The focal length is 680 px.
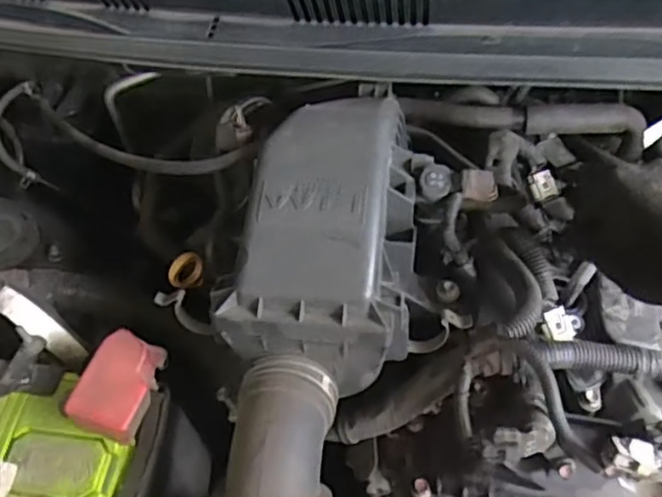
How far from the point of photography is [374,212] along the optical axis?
1.603 ft

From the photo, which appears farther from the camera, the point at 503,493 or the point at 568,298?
the point at 568,298

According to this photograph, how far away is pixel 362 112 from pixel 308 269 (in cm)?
13.1

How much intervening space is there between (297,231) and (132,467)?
0.212m

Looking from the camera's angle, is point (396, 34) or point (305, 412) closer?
point (305, 412)

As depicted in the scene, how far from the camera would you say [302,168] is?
502 millimetres

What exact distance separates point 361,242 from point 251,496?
0.603 feet

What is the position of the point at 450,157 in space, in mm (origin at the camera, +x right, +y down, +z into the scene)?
(114, -87, 647)

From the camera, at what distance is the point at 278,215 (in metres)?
0.492

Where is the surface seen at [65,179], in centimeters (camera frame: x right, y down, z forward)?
(-32.1, -8.4, 81.8)

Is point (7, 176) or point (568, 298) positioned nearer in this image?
point (568, 298)

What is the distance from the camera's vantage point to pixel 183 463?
1.877ft

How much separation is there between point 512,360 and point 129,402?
0.276m

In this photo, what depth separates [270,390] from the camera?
47.4 cm

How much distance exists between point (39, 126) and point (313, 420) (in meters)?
0.513

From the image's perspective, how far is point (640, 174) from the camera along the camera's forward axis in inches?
17.89

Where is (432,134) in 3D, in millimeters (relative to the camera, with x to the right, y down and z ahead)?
(98, -110, 654)

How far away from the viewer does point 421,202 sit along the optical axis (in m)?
0.513

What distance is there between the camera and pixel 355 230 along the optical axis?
48.1 cm

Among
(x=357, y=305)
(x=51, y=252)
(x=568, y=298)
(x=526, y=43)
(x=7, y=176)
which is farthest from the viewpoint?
(x=7, y=176)

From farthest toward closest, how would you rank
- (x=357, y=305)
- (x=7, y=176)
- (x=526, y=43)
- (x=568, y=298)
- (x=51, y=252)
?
(x=7, y=176) → (x=51, y=252) → (x=568, y=298) → (x=526, y=43) → (x=357, y=305)

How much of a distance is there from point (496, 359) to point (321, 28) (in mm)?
297

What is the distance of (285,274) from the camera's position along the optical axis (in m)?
0.482
